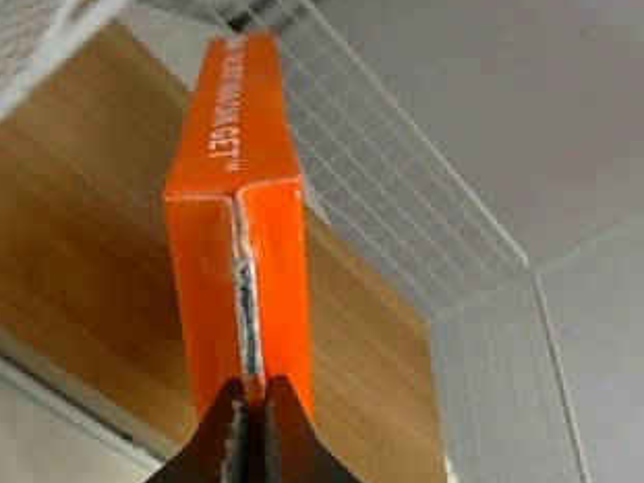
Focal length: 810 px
From the lens, pixel (1,309) is about 0.226 metres away.
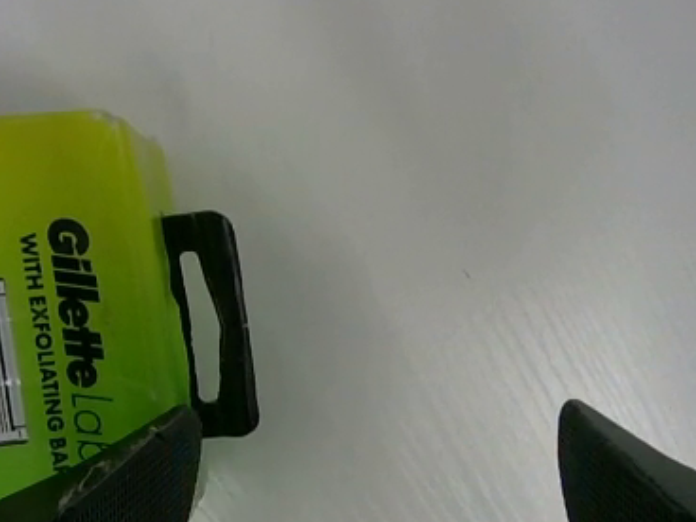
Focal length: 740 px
From the lens, pixel (619,261) is about 0.213 metres away.
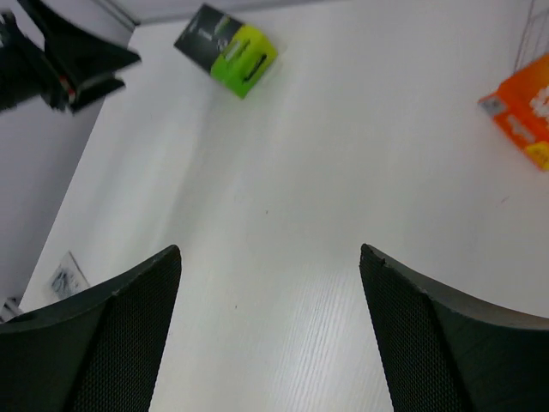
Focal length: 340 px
From the lens, pixel (51,95) is about 0.364 metres away.
